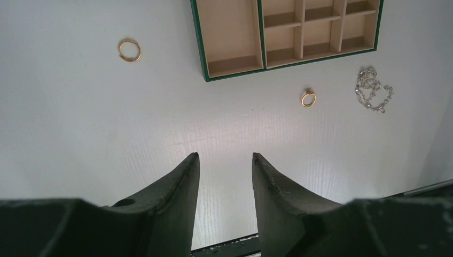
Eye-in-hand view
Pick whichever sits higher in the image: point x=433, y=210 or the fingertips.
The fingertips
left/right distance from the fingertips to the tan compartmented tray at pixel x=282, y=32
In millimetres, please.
Right by 65 millimetres
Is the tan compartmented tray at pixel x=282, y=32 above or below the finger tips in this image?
Above
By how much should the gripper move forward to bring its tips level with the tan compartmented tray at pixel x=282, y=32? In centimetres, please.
17.1 centimetres
